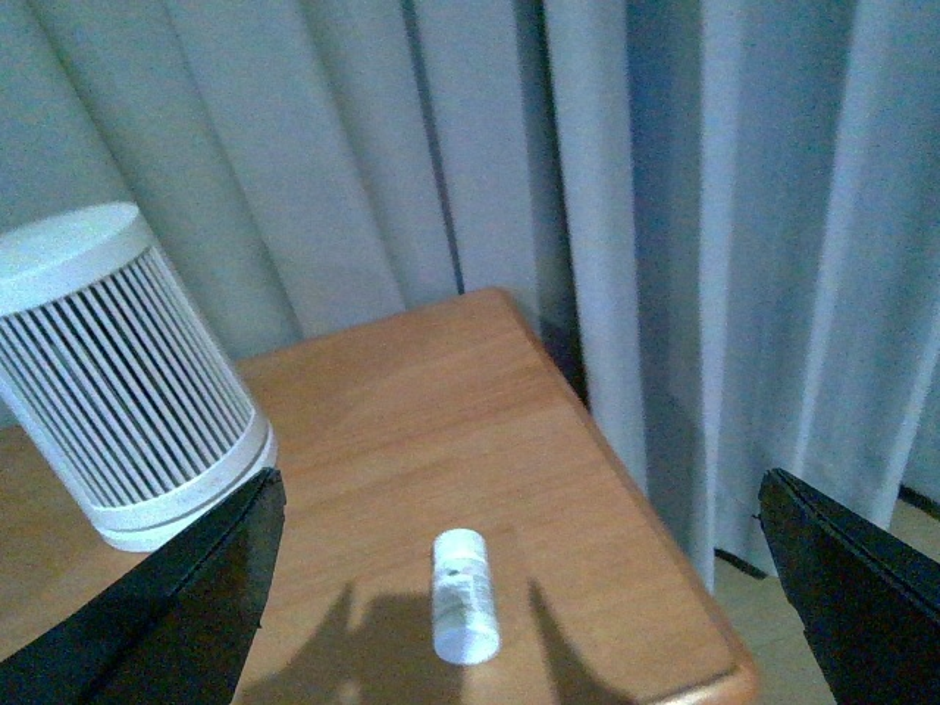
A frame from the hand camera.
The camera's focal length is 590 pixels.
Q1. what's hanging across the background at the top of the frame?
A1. It's a pale grey-blue curtain with vertical folds.

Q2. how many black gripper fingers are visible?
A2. Two black gripper fingers are visible.

Q3. How much should the hand move up or down, in its own frame, to line up with the small white medicine bottle @ x=466, y=595?
A3. Down: 15.1 cm

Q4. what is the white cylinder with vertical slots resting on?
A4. the brown wooden surface

Q5. Tell me the sideways distance I'd have to cover to line up with the small white medicine bottle @ x=466, y=595.
A5. Left: 1.0 cm

Q6. teleop check: sideways distance from claw to the point @ x=442, y=426?
A6. Left: 2.8 cm

